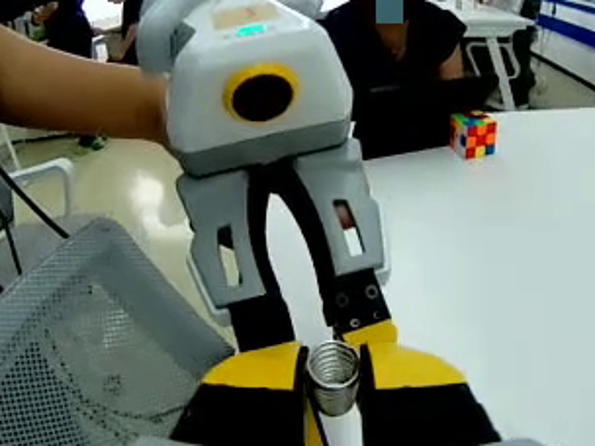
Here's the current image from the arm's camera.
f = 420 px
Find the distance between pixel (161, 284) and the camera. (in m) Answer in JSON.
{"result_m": 0.32}
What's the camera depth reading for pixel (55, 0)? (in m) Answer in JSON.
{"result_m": 2.29}
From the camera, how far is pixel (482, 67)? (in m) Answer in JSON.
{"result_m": 2.09}
